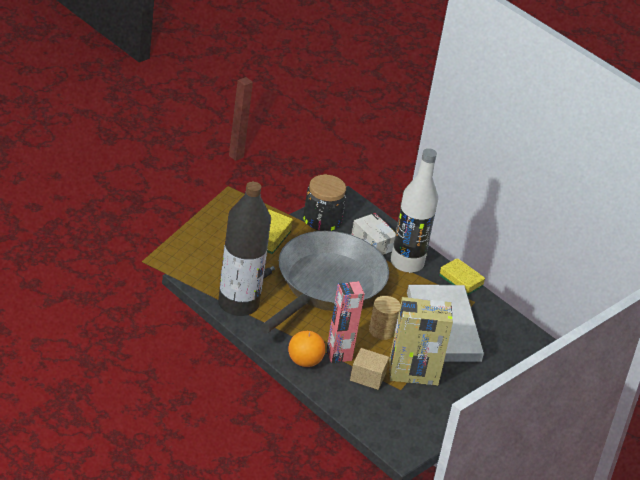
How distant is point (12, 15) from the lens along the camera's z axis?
6.082 meters

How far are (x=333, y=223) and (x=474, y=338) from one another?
452mm

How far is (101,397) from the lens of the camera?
15.398 ft

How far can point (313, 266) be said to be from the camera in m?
3.819

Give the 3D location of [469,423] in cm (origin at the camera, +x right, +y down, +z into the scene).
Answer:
(27.5, 33.7, 320.8)

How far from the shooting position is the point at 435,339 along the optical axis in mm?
3500

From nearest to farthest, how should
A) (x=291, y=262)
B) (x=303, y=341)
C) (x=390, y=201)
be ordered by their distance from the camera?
(x=303, y=341)
(x=291, y=262)
(x=390, y=201)

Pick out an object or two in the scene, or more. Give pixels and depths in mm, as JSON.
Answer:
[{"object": "jar", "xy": [325, 203], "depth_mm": 3870}, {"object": "bottle", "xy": [245, 253], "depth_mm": 3562}]

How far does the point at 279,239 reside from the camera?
3.846 meters

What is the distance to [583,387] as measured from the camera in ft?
11.498

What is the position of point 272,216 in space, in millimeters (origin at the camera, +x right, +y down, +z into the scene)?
(-106, -52, 3883)

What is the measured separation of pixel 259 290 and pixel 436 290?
39.8 cm

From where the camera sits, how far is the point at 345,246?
12.659 ft

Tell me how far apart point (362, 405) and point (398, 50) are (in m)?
2.901

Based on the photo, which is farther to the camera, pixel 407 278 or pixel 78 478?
pixel 78 478

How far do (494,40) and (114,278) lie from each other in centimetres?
162.8

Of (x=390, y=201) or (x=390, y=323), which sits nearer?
(x=390, y=323)

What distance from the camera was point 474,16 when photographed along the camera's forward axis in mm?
3926
